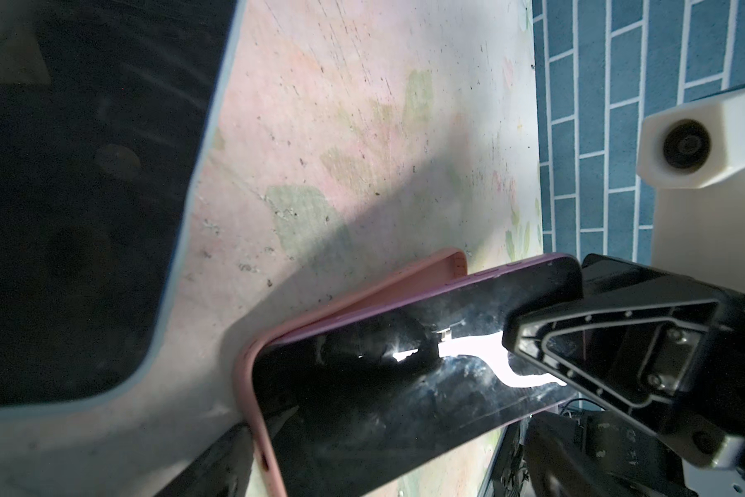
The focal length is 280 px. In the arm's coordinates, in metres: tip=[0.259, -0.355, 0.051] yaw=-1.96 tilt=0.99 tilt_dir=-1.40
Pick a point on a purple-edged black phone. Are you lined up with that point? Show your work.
Purple-edged black phone: pixel (387, 387)
Where the gripper would land if lowered vertically: (349, 418)
Error right in the picture ≈ 0.012 m
Error up in the picture ≈ 0.009 m
Picture right, in the arm's axes = (cos(yaw), sin(yaw)) = (cos(-1.96), sin(-1.96)) = (-0.379, -0.925)
Picture up, in the arm's axes = (-sin(yaw), cos(yaw)) = (0.925, -0.379)
Move = error right × picture right + error up × picture up = 0.012 × (-0.379, -0.925) + 0.009 × (0.925, -0.379) = (0.004, -0.015) m
New position = tip + move = (0.259, -0.355) + (0.004, -0.015) = (0.263, -0.370) m
Distance to move = √(0.004² + (-0.015)²) = 0.016 m
Lined up (within 0.02 m)? 0.016 < 0.02, so yes
